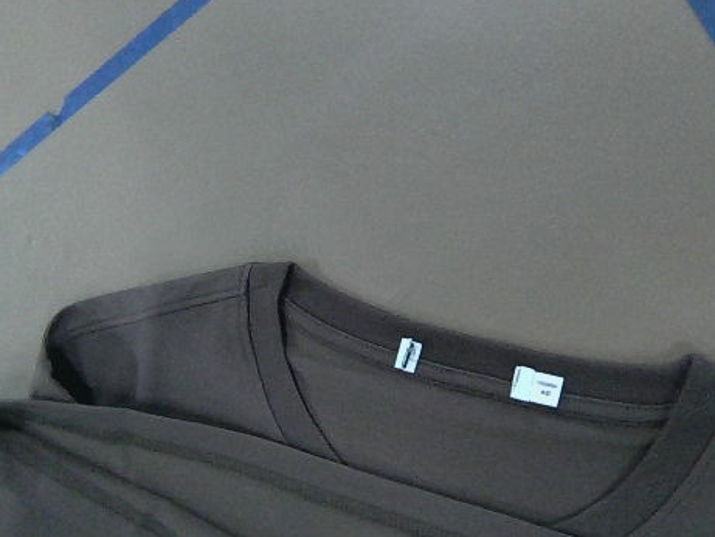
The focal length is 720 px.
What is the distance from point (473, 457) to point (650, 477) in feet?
0.225

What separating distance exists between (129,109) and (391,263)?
0.486ft

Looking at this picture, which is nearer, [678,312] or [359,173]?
[678,312]

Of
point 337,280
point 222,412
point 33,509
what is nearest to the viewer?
point 337,280

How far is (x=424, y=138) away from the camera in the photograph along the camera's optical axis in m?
0.296

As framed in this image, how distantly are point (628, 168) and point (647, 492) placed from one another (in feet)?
0.408

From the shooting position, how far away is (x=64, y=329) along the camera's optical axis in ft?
1.197

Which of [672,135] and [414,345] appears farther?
[414,345]

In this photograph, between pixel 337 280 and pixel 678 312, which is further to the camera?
pixel 337 280

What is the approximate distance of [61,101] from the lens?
14.11 inches

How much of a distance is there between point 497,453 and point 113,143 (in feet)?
0.747

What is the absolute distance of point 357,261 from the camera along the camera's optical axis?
309mm

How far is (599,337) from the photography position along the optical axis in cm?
27.5

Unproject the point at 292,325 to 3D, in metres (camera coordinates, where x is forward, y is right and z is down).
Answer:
(0.321, -0.029, 0.025)

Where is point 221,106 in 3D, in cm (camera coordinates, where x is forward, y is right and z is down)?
(32.8, -6.2, -7.3)

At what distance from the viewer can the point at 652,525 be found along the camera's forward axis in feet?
0.885

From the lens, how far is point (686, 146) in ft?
0.855

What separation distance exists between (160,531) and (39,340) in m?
0.116

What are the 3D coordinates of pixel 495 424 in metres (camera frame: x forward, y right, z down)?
(0.290, 0.056, 0.064)

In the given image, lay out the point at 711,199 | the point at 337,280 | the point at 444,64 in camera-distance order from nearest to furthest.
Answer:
1. the point at 711,199
2. the point at 444,64
3. the point at 337,280

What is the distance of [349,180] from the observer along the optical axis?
308mm

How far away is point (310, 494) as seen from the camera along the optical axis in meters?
0.315

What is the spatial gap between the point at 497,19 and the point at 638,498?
195 mm
